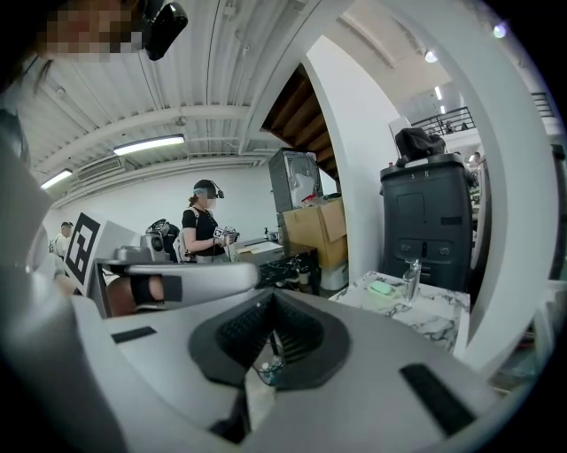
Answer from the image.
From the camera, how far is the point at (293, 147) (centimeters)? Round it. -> Its depth is about 223 cm.
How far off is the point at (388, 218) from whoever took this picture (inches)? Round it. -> Around 28 in.
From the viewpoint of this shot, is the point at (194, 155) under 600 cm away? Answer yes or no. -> yes
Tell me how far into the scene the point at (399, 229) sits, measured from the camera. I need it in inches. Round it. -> The point at (399, 229) sits about 25 in away.
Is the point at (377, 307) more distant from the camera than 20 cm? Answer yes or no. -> yes
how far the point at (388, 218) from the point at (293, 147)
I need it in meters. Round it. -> About 2.10 m apart.
